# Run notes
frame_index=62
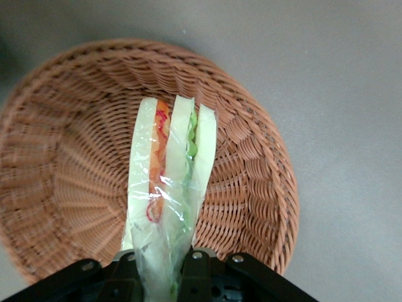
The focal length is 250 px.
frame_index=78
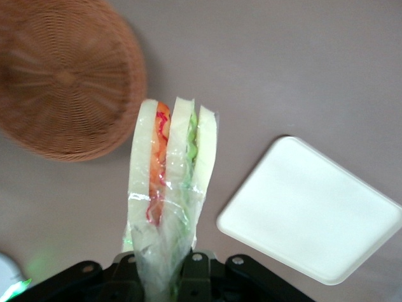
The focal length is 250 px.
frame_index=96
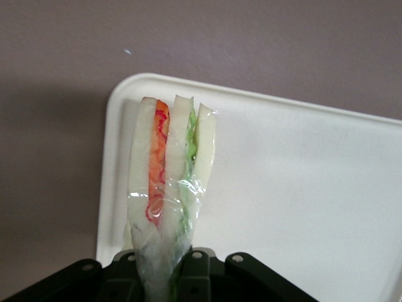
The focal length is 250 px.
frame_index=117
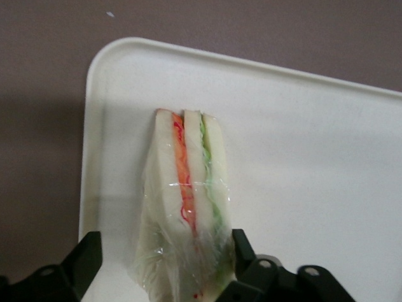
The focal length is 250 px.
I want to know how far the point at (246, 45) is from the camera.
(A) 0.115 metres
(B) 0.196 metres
(B) 0.196 metres
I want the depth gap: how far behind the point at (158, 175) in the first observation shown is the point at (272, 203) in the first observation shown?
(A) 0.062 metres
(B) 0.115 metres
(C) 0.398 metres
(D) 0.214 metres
(A) 0.062 metres
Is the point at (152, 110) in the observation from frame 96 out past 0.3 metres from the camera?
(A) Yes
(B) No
(B) No
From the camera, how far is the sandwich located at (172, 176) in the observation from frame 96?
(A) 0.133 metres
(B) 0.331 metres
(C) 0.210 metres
(A) 0.133 metres
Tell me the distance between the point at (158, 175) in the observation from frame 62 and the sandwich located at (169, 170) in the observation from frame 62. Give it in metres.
0.007 metres.
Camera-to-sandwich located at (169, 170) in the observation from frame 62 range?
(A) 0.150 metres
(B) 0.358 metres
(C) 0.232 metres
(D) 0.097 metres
(A) 0.150 metres
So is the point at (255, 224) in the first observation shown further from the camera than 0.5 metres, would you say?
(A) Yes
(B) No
(B) No
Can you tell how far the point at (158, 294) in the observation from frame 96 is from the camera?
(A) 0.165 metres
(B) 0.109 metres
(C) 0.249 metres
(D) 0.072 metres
(B) 0.109 metres
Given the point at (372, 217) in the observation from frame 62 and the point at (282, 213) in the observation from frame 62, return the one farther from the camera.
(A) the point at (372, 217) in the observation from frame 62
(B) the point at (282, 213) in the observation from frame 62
(A) the point at (372, 217) in the observation from frame 62
